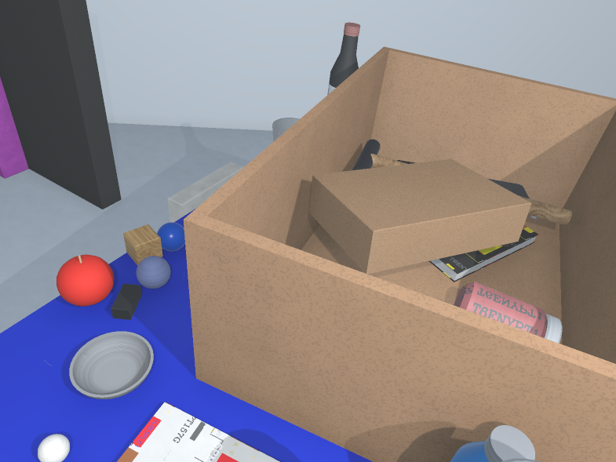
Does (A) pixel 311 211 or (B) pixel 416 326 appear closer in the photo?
(B) pixel 416 326

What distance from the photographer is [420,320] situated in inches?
12.99

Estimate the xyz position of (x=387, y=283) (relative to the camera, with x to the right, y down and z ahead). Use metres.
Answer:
(0.058, 0.039, 0.339)

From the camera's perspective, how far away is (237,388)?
1.590ft

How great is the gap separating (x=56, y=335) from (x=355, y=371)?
36.2 cm

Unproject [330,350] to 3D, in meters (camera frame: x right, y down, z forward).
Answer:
(0.019, 0.101, 0.389)

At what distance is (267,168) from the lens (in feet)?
1.53

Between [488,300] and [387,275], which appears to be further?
[387,275]

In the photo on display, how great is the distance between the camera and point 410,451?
421mm

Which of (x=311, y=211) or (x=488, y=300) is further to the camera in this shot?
(x=311, y=211)

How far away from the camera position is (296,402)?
45.4 cm

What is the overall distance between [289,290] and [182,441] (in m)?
0.20

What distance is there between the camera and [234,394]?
0.49 metres

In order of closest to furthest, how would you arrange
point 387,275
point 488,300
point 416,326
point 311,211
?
1. point 416,326
2. point 488,300
3. point 311,211
4. point 387,275

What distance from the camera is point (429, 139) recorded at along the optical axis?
2.844 feet

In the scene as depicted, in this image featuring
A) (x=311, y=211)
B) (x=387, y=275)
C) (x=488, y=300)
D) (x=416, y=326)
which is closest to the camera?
(x=416, y=326)

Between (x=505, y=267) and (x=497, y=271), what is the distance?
0.80 inches

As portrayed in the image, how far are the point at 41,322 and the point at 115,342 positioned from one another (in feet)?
0.34

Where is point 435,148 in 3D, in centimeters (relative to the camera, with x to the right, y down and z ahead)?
(24.1, -15.6, 87.3)

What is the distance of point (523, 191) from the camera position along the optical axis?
0.78 m

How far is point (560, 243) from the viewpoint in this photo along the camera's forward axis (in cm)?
77.1

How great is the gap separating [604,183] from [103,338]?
691 millimetres

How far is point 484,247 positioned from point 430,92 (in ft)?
1.27
